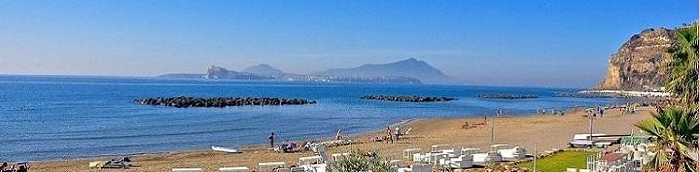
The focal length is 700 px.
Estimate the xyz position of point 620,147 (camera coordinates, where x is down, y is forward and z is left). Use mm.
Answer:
(1867, 21281, -8178)

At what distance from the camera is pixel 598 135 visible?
98.6 ft

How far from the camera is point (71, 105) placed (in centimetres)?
7381

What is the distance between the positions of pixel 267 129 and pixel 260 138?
6199mm

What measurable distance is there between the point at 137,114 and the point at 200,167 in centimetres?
3951

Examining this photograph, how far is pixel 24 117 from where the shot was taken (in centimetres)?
5594

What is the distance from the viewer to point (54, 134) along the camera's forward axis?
3959 cm

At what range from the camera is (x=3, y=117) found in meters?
56.1

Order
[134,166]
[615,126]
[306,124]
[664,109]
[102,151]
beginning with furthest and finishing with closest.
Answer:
1. [306,124]
2. [615,126]
3. [102,151]
4. [134,166]
5. [664,109]

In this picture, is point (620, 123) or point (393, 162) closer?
point (393, 162)

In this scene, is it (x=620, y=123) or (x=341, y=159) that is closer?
(x=341, y=159)

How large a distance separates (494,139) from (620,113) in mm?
28608

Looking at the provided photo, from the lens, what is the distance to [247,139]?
36.3 meters

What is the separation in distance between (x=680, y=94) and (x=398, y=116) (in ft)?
157

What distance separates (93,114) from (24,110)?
1104 cm

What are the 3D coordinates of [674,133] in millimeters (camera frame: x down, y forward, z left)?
(543, 8062, -3723)

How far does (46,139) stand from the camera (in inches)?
1453

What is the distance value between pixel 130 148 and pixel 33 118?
82.8 feet

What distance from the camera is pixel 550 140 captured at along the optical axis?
29828 millimetres

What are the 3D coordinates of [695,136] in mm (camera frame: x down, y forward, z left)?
(577, 8078, -3972)

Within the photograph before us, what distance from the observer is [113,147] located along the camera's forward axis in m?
32.4

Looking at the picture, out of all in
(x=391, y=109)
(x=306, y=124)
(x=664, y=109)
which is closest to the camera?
(x=664, y=109)

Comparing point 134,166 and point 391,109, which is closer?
point 134,166
